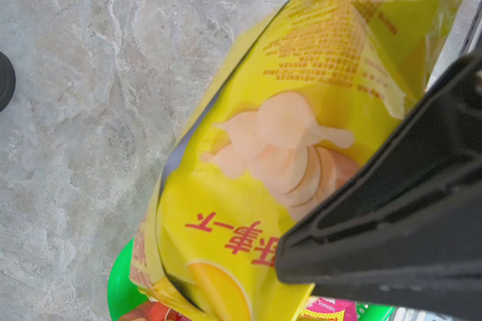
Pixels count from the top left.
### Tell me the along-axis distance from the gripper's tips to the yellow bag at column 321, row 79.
4.4 centimetres

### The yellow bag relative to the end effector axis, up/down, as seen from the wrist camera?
7.1 centimetres up

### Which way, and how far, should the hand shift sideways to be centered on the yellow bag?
2.4 centimetres to the right

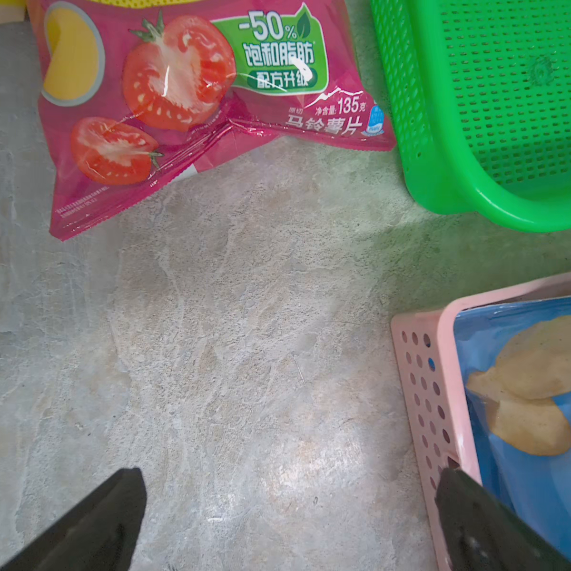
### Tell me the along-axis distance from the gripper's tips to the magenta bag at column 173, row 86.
11.3 centimetres

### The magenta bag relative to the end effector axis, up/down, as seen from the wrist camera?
10.3 centimetres up

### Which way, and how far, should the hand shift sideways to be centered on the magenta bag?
5.6 centimetres to the left

